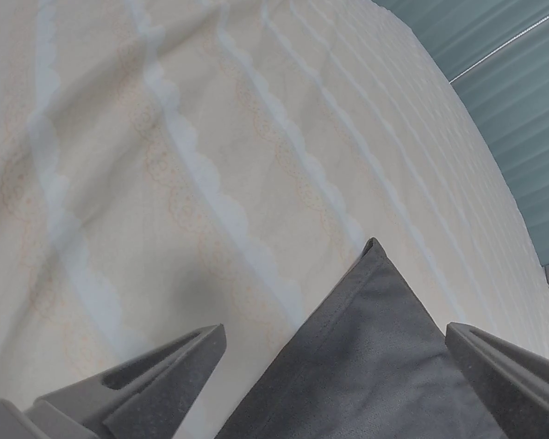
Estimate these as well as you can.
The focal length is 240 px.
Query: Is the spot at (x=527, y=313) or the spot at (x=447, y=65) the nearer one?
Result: the spot at (x=527, y=313)
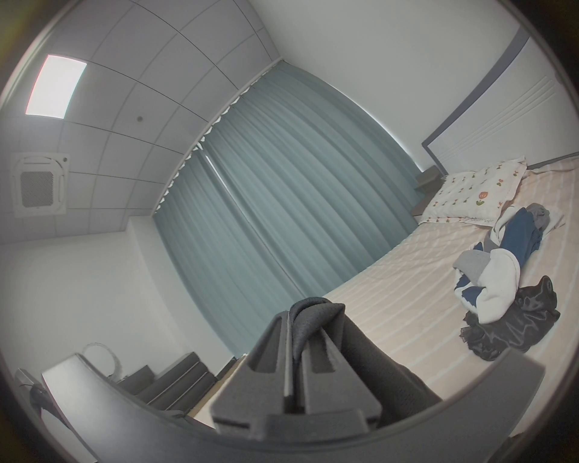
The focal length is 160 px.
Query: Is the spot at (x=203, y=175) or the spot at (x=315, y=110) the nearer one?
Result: the spot at (x=315, y=110)
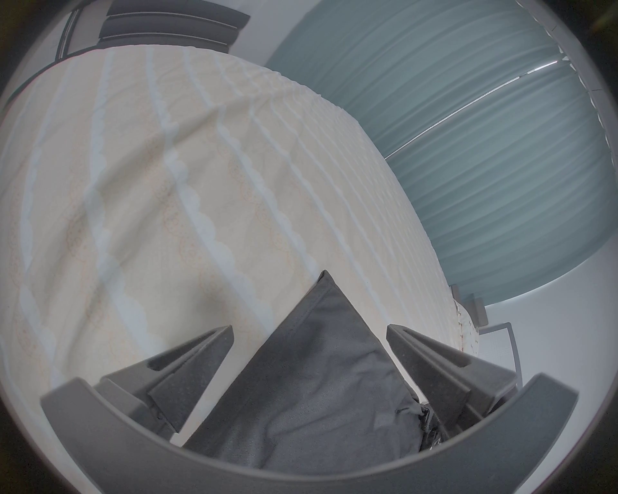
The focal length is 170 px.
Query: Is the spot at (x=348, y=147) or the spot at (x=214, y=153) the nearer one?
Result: the spot at (x=214, y=153)
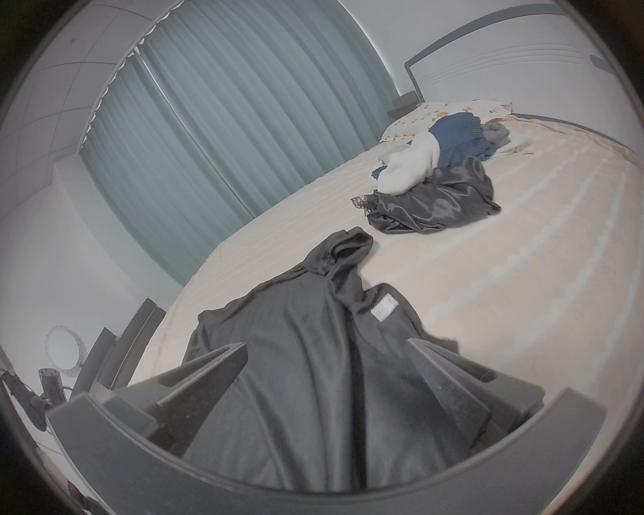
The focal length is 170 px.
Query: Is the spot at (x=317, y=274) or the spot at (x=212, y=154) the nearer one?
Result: the spot at (x=317, y=274)
